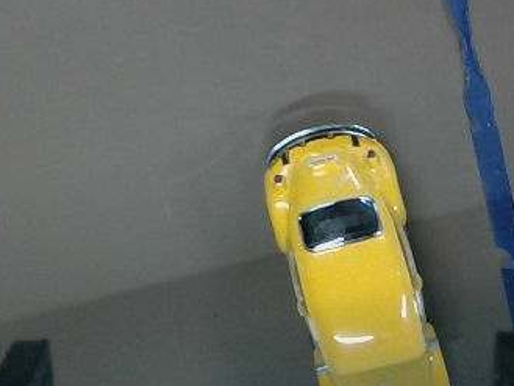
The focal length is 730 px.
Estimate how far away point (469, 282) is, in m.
0.283
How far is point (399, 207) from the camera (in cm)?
25.8
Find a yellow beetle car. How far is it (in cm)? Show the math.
Pixel: (333, 197)
Edge pixels: (296, 295), (413, 265)
Apparent size = sqrt((413 - 296)^2 + (295 - 265)^2) = 121 px
Actual size: about 4.1 cm
Depth = focal length * actual size / apparent size = 730 * 4.1 / 121 = 24.7 cm
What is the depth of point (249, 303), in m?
0.292
